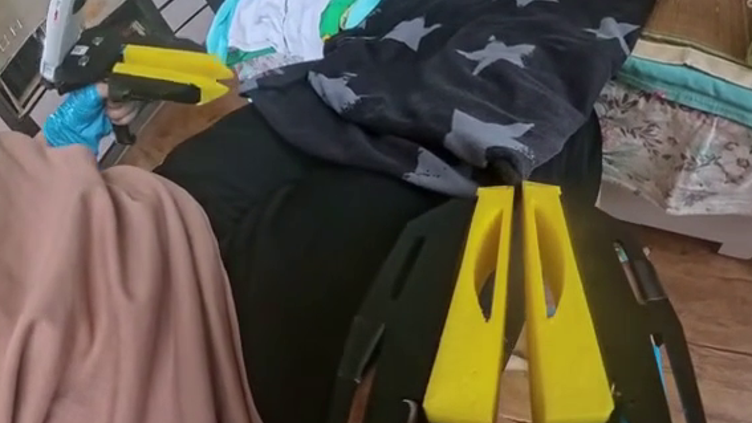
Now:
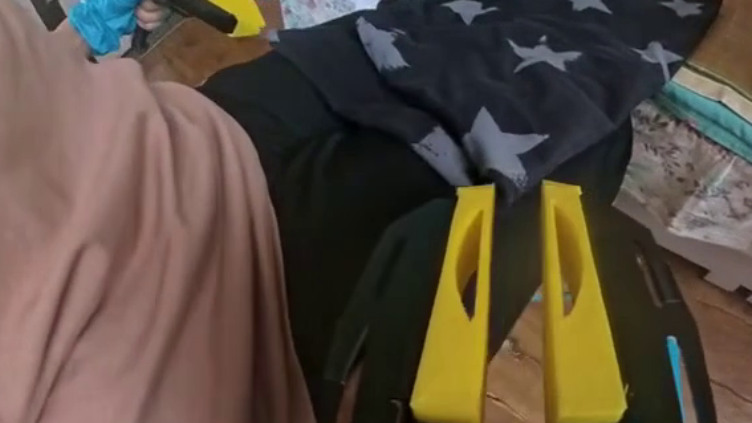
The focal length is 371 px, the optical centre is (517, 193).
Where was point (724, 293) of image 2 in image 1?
[743, 263]
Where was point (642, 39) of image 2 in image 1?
[593, 18]
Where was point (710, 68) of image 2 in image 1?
[667, 33]
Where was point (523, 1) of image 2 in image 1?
[466, 9]
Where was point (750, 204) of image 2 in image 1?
[744, 164]
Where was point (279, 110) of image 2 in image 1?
[228, 175]
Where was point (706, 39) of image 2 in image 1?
[657, 5]
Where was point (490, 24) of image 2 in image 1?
[437, 41]
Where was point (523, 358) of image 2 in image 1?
hidden
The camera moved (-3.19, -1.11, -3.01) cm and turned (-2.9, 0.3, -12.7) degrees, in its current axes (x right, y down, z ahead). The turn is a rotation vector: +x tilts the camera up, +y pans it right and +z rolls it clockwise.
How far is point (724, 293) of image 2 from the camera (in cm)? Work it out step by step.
In image 1: (743, 263)
Lens distortion: too large to triangulate
Estimated depth ≈ 92.1 cm
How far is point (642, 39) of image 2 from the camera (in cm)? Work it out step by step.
In image 1: (593, 18)
Lens distortion: too large to triangulate
Estimated depth ≈ 48.4 cm
